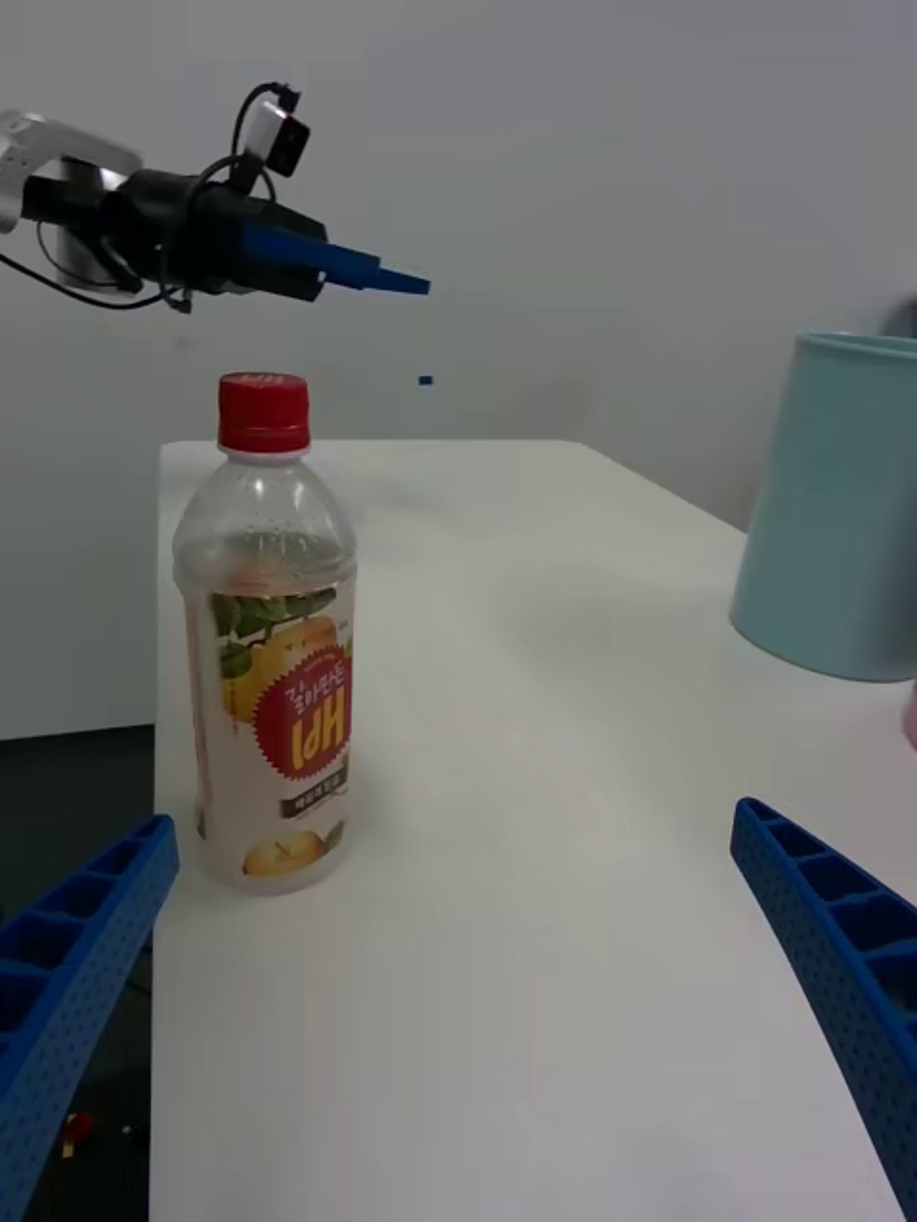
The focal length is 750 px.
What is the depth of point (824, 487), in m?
0.50
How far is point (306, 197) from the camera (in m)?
1.32
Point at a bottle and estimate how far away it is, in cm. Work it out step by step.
Location: (266, 569)
Opposite edges: (188, 632), (352, 632)
Apparent size = 352 - 188 = 164 px
Actual size ≈ 6.0 cm
Depth = focal length * actual size / apparent size = 750 * 6.0 / 164 = 27.4 cm
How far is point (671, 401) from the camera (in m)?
1.77
